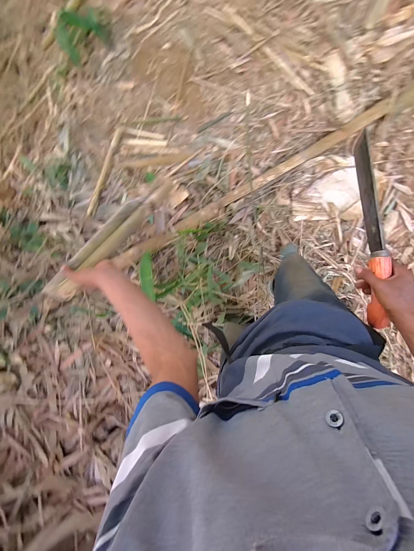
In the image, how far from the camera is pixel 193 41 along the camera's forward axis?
3.886 feet

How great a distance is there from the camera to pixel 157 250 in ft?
3.970

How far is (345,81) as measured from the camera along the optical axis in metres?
1.212

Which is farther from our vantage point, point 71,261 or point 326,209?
point 326,209

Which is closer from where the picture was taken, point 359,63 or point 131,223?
point 131,223

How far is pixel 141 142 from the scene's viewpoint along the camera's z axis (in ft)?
4.003

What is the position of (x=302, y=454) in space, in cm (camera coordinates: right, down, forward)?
(6.6, 12.5, 16.1)

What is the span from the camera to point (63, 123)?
4.251ft

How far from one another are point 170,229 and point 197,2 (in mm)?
1258

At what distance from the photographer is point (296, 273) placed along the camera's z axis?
0.647 meters

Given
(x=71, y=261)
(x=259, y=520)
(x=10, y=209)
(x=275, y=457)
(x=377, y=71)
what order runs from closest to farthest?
(x=259, y=520) < (x=275, y=457) < (x=71, y=261) < (x=377, y=71) < (x=10, y=209)

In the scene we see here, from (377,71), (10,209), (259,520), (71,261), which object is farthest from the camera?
(10,209)

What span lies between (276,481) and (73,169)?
61.00 inches

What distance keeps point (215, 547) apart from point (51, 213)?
60.61 inches

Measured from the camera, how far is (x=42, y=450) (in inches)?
44.42

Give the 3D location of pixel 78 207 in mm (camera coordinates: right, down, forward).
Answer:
(-670, -358, 1202)

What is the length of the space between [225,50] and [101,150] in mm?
849

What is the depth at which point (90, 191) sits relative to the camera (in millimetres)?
1325

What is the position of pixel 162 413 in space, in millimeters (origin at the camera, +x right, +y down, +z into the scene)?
(-51, 159, 266)

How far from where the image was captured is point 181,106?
1.217 m

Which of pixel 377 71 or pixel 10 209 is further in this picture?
pixel 10 209

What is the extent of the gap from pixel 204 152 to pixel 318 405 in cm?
128.7

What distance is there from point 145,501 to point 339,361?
264 millimetres
